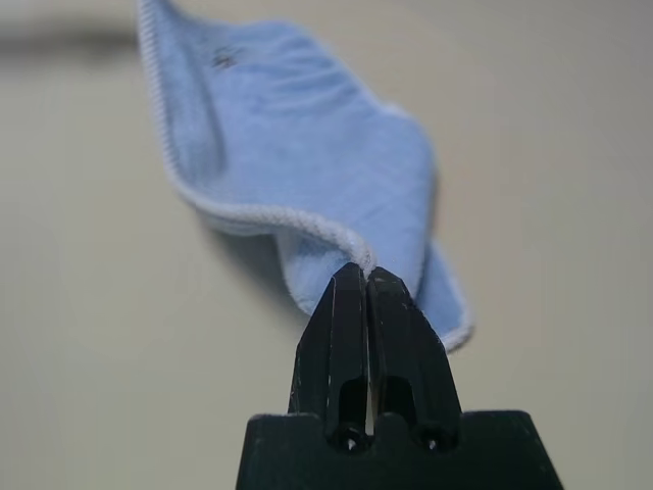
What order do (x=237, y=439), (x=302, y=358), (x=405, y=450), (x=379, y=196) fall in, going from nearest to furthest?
(x=405, y=450), (x=302, y=358), (x=237, y=439), (x=379, y=196)

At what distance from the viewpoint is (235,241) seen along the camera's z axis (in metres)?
0.274

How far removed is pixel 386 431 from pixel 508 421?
0.068ft

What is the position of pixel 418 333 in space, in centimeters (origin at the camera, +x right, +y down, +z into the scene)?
(2.1, 2.0, 9.0)

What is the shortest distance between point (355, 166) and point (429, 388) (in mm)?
235

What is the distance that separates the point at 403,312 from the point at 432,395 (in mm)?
25

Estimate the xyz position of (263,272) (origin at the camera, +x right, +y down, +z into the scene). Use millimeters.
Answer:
(-38, 18, 263)

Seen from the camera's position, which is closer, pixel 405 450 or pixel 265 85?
pixel 405 450

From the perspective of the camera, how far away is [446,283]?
0.871 ft

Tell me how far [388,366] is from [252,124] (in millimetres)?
263

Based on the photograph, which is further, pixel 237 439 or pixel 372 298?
pixel 237 439

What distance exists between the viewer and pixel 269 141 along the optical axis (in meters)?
0.298

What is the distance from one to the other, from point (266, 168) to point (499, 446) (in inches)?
9.54

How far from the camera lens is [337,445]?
2.57 inches

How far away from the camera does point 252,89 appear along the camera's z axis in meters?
0.328

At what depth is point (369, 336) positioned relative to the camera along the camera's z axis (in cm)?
9.3

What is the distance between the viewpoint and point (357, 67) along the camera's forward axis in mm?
450

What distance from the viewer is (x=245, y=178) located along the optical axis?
0.883 feet

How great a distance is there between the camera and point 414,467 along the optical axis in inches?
2.30

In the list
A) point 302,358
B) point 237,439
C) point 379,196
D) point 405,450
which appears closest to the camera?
point 405,450

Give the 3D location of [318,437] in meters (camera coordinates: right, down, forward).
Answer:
(-0.001, 0.030, 0.063)

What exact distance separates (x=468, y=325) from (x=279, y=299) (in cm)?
12.2

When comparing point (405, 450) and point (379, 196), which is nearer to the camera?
point (405, 450)
